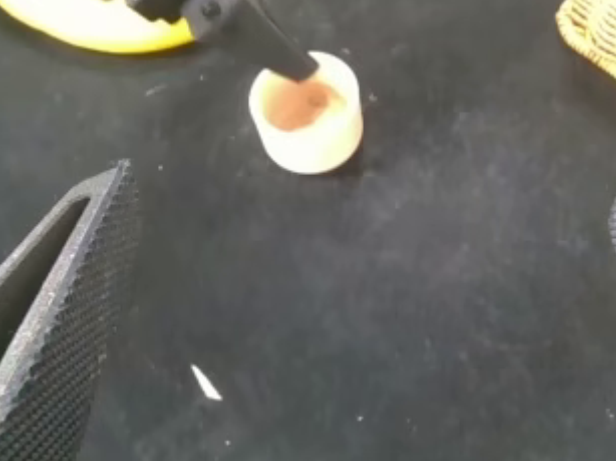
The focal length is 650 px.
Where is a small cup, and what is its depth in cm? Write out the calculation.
Location: (305, 113)
Opposite edges: (259, 135), (358, 97)
Size in pixels = √((358 - 259)² + (135 - 97)²) = 106 px
Physical size ≈ 5.4 cm
Depth = focal length × physical size / size in pixels = 650 × 5.4 / 106 = 33.1 cm
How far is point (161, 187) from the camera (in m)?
0.362
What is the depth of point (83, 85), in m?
0.403
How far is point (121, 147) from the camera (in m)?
0.378
